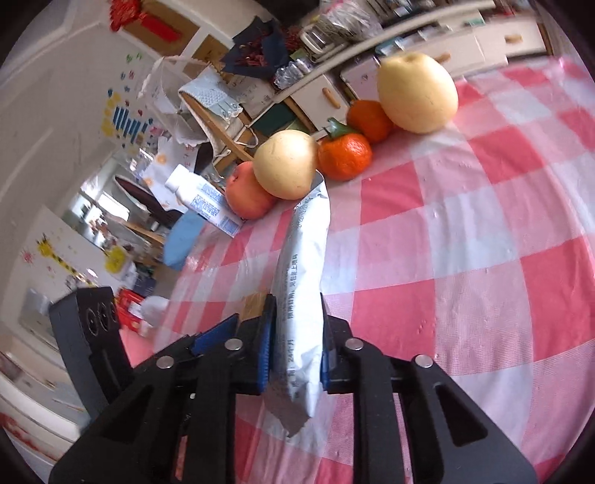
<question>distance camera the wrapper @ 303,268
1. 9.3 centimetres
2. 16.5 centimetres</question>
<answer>1. 9.3 centimetres</answer>
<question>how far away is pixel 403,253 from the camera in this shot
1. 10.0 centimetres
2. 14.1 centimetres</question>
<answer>2. 14.1 centimetres</answer>
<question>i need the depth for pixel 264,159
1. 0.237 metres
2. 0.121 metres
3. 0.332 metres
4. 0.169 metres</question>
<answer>1. 0.237 metres</answer>
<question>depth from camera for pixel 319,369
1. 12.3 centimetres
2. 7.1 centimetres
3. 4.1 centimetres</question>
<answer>2. 7.1 centimetres</answer>
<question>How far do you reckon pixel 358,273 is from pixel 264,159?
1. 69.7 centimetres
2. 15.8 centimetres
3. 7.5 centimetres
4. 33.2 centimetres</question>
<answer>2. 15.8 centimetres</answer>
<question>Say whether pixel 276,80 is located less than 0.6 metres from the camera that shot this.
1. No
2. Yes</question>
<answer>1. No</answer>
